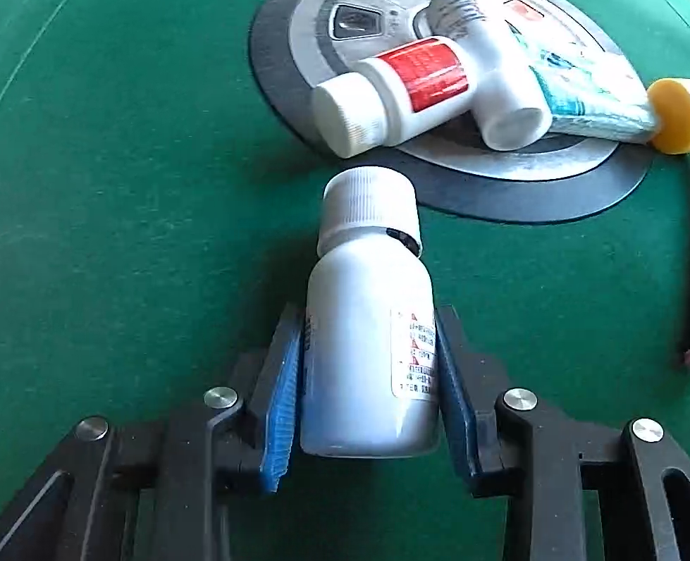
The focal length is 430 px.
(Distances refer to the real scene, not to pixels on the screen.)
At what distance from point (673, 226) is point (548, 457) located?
0.533 feet

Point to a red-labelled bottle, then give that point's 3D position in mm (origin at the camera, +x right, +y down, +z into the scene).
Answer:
(414, 85), at (24, -66, 137)

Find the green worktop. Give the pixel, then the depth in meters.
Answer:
[104,178], 0.153 meters

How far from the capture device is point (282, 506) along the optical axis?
114mm

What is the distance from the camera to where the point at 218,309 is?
137 mm

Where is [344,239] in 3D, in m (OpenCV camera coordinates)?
(0.000, -0.011, 0.117)

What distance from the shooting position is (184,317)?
135 millimetres

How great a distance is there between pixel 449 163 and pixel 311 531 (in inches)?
5.54

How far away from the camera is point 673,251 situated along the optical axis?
0.512 feet

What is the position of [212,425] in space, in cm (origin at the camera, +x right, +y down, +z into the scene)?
(-2.5, 2.8, 7.6)

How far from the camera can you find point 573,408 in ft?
0.42

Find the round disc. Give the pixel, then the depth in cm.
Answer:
[512,173], 16.5 cm

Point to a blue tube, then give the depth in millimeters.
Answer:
(591,94), 163 millimeters

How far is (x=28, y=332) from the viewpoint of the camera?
12.6 centimetres

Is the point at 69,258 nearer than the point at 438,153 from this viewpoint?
Yes

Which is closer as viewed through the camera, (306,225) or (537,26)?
(306,225)

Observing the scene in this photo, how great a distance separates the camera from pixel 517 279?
147 millimetres

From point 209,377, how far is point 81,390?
0.05m

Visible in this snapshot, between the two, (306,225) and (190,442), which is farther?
(306,225)

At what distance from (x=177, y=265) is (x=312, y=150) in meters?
0.07

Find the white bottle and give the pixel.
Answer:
(369, 327)

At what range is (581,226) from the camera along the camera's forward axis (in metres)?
0.16
